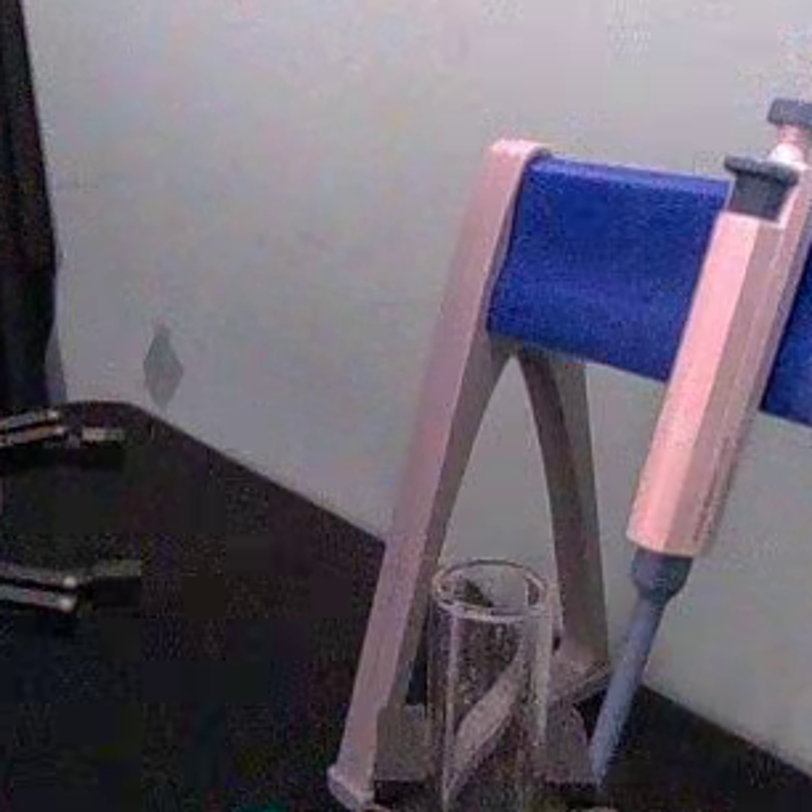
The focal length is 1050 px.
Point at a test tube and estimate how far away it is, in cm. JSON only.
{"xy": [486, 630], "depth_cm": 13.6}
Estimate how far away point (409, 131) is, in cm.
59.6
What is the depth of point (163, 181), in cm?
81.6
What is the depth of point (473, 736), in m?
0.138
